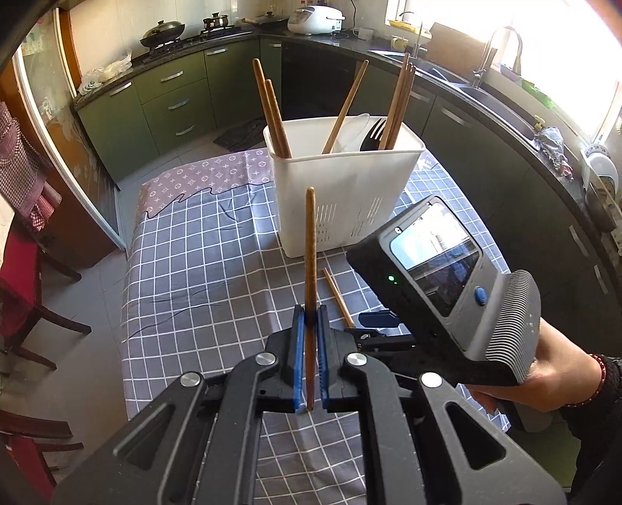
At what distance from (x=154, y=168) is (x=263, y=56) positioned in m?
1.117

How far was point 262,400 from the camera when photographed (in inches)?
2.59

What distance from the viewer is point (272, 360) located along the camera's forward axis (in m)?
0.078

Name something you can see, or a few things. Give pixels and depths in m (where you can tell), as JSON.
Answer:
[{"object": "dark brown chopstick", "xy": [310, 241]}, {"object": "grey checked tablecloth", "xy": [202, 272], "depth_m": 0.286}, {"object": "white utensil holder", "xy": [342, 194], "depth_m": 0.216}, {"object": "sink", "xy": [497, 108]}, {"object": "fork", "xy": [379, 130], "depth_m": 0.225}]

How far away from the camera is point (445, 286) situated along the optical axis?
0.106 meters

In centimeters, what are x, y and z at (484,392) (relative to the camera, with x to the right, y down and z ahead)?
(9.2, 7.2, 8.4)

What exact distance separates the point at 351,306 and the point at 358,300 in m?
0.012

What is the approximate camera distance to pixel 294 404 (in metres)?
0.067

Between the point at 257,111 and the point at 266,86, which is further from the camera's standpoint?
the point at 257,111

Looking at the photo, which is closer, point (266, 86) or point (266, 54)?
point (266, 86)

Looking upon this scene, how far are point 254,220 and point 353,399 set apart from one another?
295mm

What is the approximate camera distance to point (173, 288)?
0.272 m

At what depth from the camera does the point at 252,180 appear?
1.215ft

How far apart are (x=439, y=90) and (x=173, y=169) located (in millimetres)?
833

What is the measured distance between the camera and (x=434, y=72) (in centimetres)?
71.9

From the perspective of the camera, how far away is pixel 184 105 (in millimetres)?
1200

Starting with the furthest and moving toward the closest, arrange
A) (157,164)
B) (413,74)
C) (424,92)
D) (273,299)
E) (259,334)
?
(157,164)
(424,92)
(273,299)
(259,334)
(413,74)

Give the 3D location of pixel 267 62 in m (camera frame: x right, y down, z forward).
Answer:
(-0.282, -1.298, 1.216)
